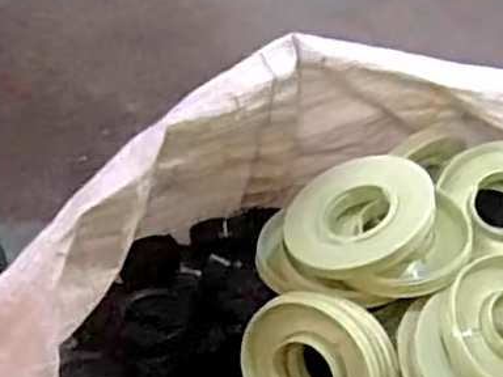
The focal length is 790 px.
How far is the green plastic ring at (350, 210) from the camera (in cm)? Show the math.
Opposite edges: (284, 217), (434, 217)
Physical span: about 12.5 cm
Span in pixels = 434 - 284 = 150 px
Depth = focal length * physical span / span in pixels = 790 * 12.5 / 150 = 65.8 cm
